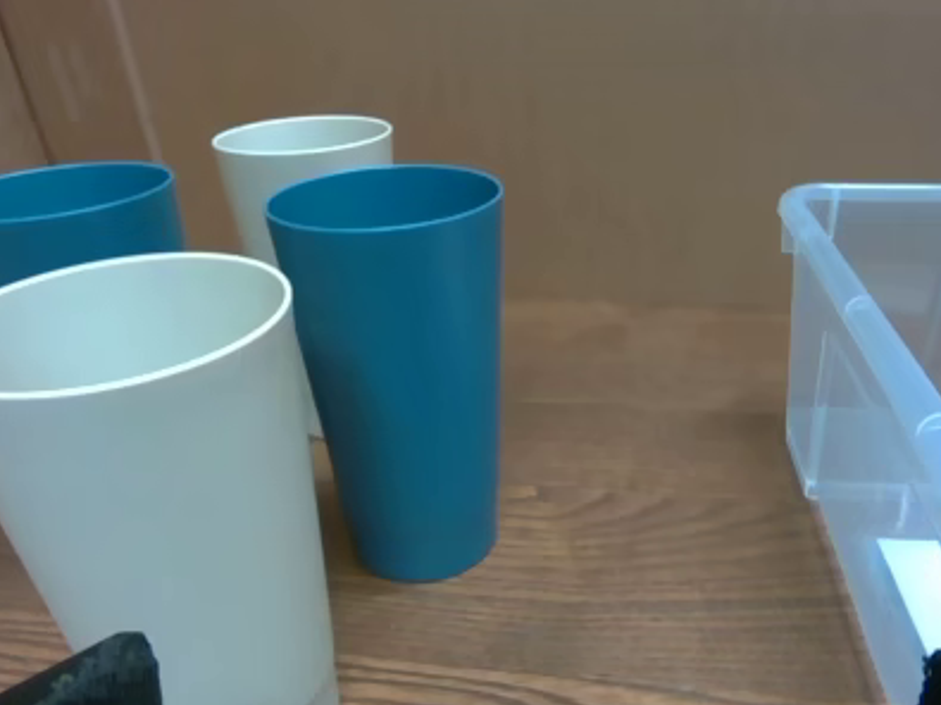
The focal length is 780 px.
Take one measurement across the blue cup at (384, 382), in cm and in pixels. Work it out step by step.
Actual span ≈ 17.8 cm
Edge pixels: (384, 167), (384, 575)
Span in pixels = 575 - 167 = 408 px
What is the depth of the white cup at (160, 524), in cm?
20.2
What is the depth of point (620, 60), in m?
0.53
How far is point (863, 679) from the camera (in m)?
0.29
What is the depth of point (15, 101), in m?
0.61
